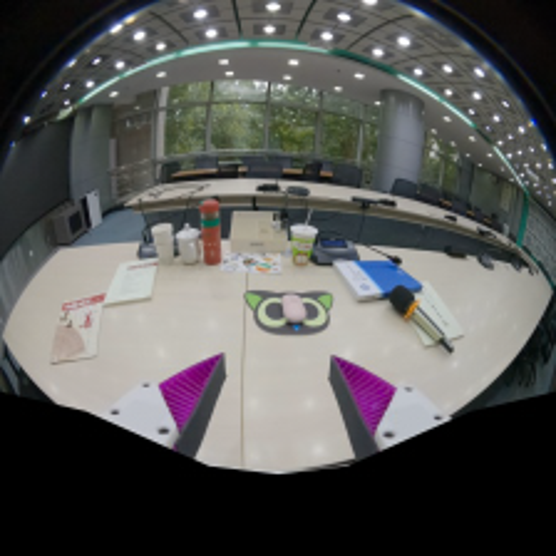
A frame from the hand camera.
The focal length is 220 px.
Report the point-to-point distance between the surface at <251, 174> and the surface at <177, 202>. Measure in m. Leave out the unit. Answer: 1.46
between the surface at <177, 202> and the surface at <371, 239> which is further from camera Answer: surface at <371, 239>
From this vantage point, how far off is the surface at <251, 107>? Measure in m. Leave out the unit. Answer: 3.99
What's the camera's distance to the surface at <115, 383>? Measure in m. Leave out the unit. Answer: 0.32
